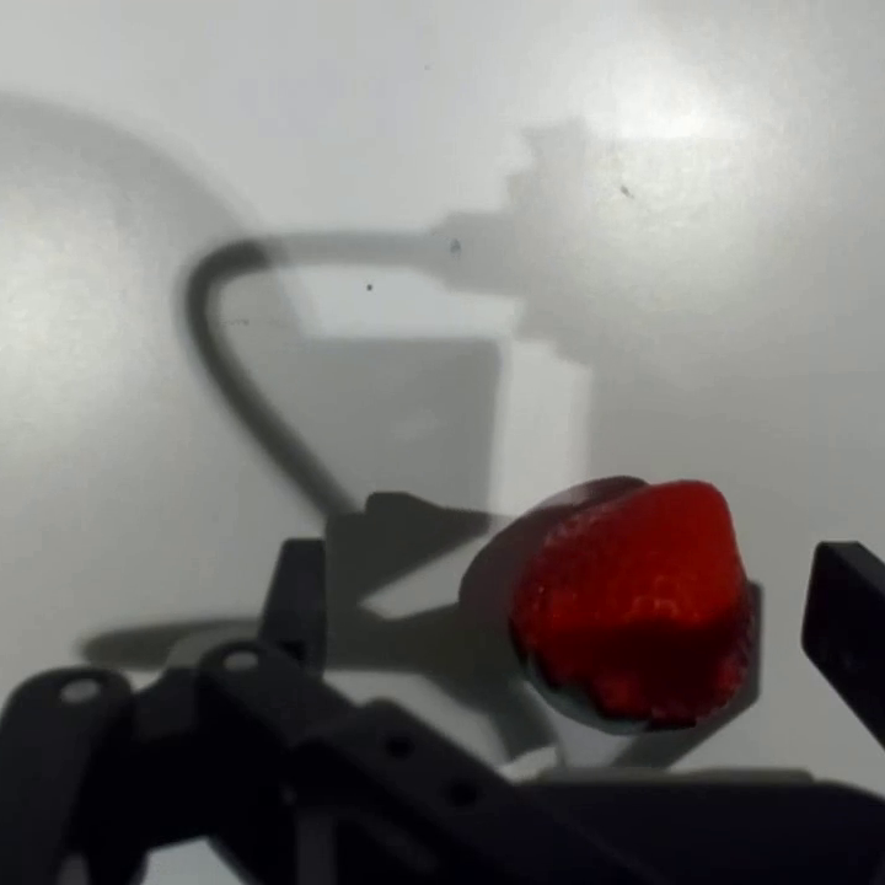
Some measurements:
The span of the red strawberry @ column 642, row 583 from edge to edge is 1.7 in.
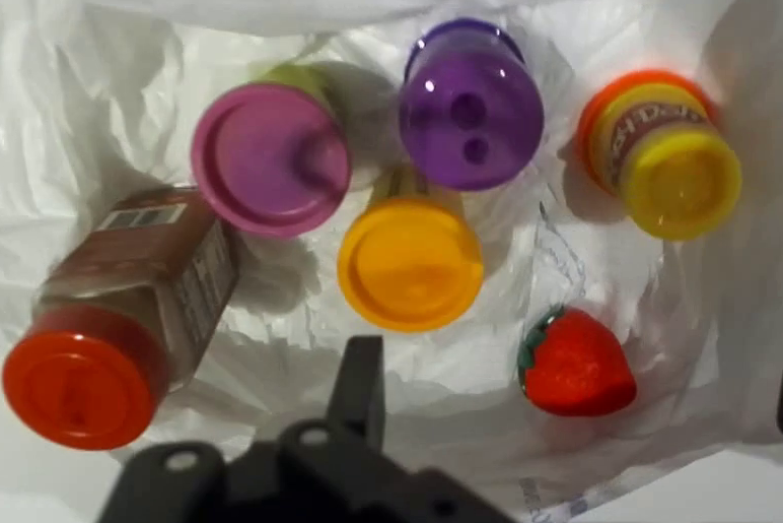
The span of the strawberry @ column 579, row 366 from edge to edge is 1.7 in.
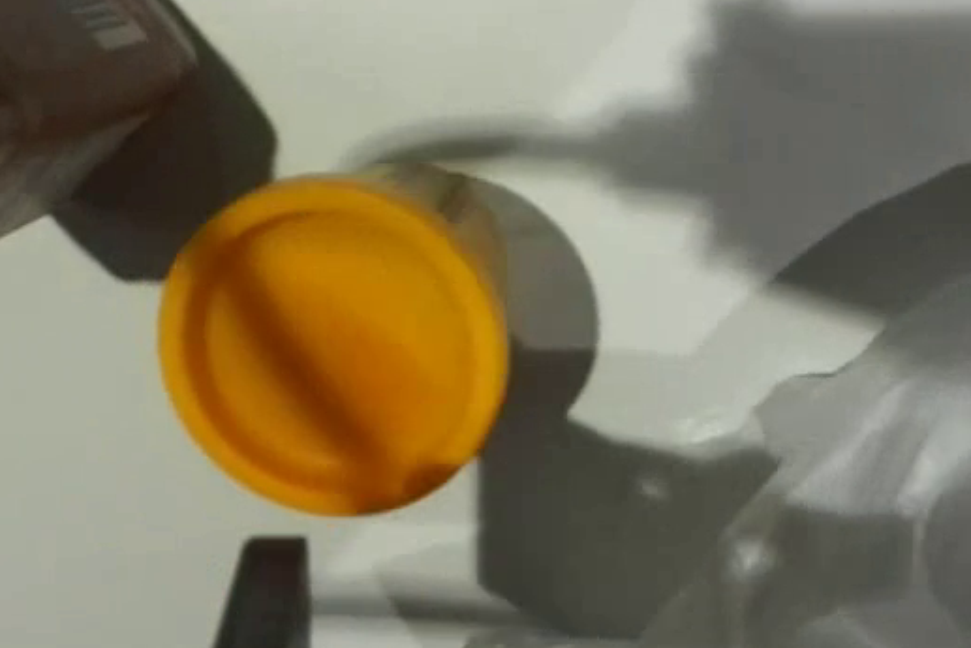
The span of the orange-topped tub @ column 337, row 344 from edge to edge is 2.0 in.
